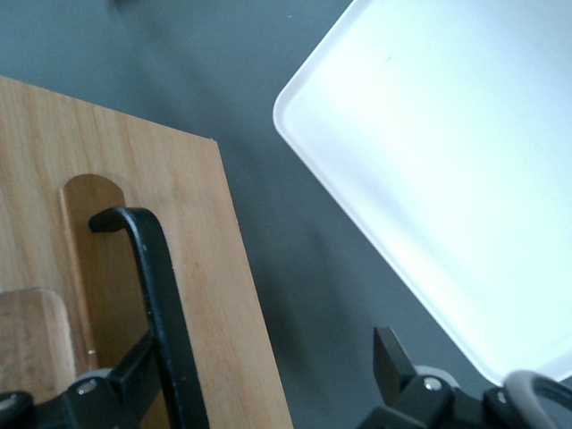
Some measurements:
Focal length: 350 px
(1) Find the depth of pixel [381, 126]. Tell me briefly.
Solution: The distance from the camera to pixel [381, 126] is 35.9 cm.
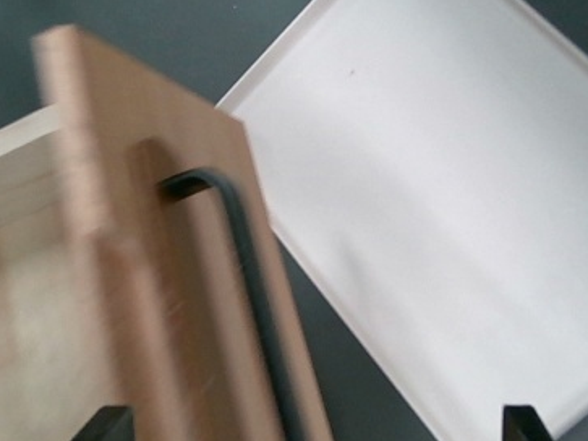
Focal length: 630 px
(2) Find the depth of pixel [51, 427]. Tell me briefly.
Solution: The distance from the camera to pixel [51, 427] is 32.3 cm.
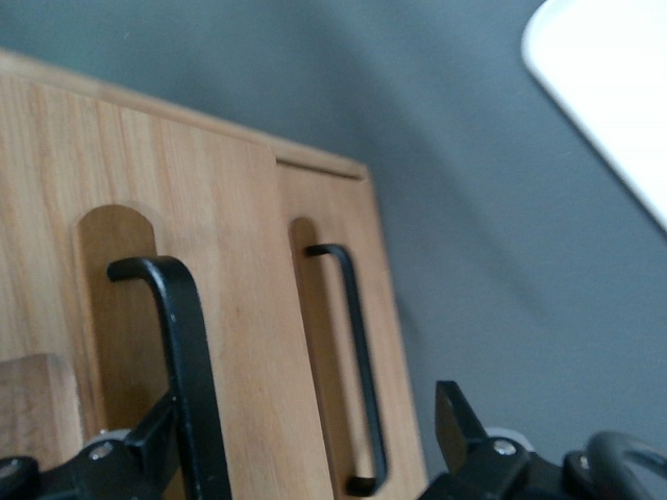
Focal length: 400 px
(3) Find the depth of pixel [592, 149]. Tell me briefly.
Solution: The distance from the camera to pixel [592, 149] is 30.0 cm.
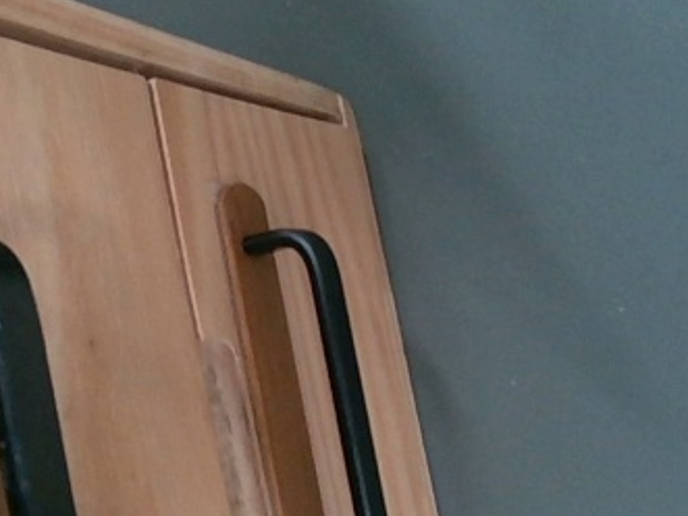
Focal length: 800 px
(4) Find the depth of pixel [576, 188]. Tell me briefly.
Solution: The distance from the camera to pixel [576, 188] is 37.9 cm.
